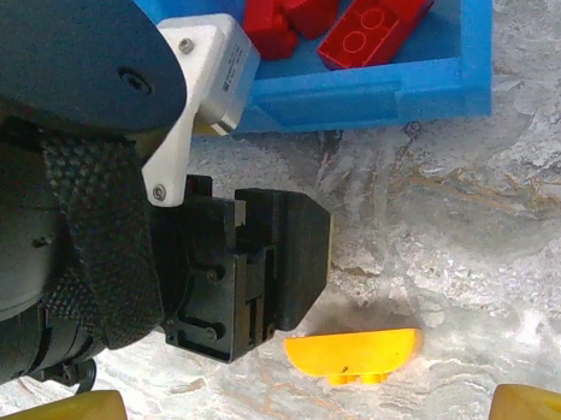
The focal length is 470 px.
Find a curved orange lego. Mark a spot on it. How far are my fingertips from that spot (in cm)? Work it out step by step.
Where the fingertips would meet: at (309, 410), depth ≈ 9.3 cm
Curved orange lego: at (350, 353), depth ≈ 21.7 cm
Ahead = object depth − fingertip depth = 21.7 − 9.3 = 12.4 cm
Right of the fingertips ≈ 2.1 cm
Down from the fingertips ≈ 2.0 cm
Straight-line distance = √(ahead² + right² + down²) = √(12.4² + 2.1² + 2.0²) = 12.7 cm
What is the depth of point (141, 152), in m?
0.084
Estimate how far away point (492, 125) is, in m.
0.248
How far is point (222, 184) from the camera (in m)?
0.302
